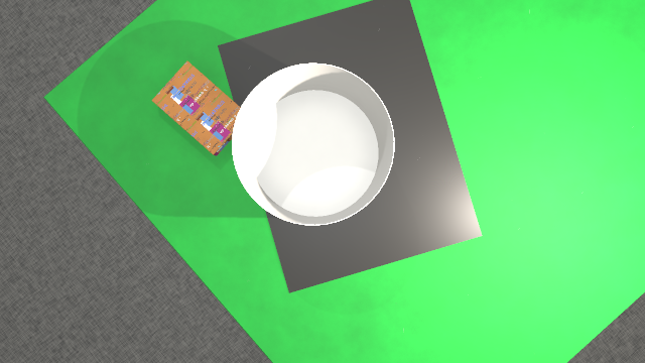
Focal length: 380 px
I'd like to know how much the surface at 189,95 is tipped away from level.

0 degrees

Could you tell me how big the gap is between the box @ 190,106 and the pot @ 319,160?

1.5 centimetres

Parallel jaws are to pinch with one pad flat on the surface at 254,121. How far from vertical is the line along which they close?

86 degrees

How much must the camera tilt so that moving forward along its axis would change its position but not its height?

88 degrees

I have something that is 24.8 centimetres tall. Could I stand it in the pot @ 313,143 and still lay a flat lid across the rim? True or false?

false

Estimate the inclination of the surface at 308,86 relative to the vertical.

5 degrees

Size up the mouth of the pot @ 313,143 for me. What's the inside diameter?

22.0 centimetres

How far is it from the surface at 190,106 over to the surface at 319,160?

22.9 centimetres

